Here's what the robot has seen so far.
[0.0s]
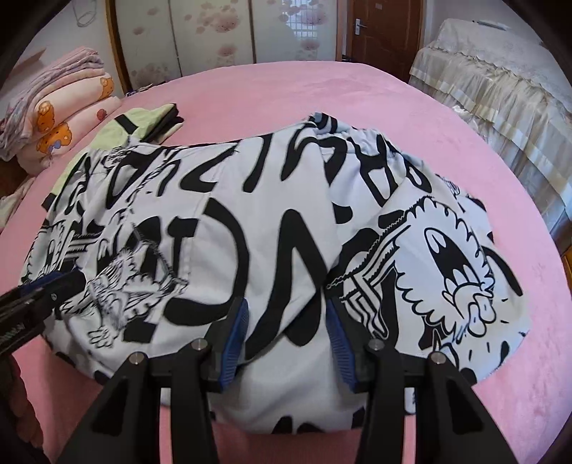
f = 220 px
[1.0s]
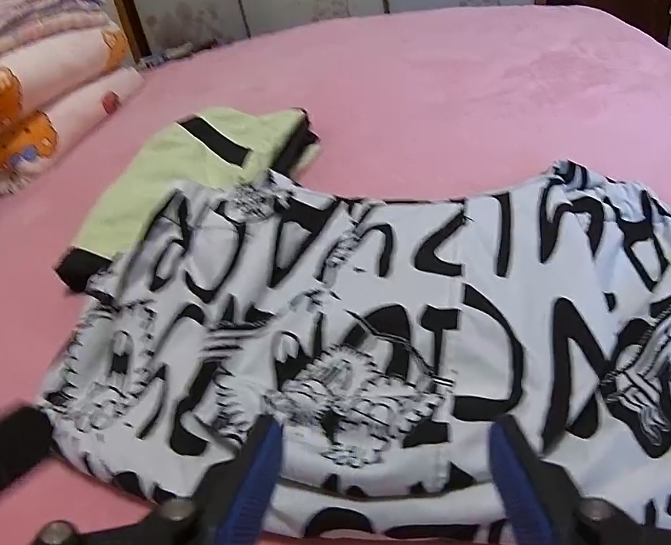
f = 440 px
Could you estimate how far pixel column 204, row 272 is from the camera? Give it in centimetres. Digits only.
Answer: 35.0
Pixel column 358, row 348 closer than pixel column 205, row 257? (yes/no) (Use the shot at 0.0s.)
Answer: yes
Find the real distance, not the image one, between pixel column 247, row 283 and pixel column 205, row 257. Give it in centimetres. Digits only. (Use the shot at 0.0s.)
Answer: 3.3
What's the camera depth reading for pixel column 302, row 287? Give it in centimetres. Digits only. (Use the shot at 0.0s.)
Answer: 12.4
